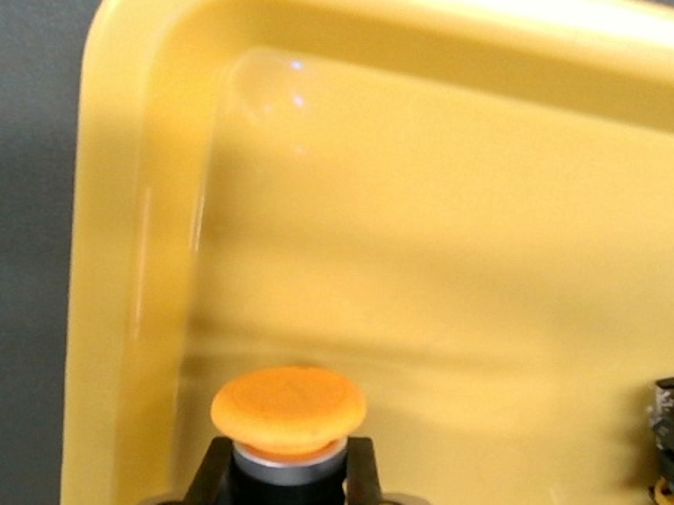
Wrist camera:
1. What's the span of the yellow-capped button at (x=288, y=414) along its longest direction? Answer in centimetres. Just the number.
4.0
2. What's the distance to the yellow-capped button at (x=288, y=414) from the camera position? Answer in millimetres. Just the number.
143
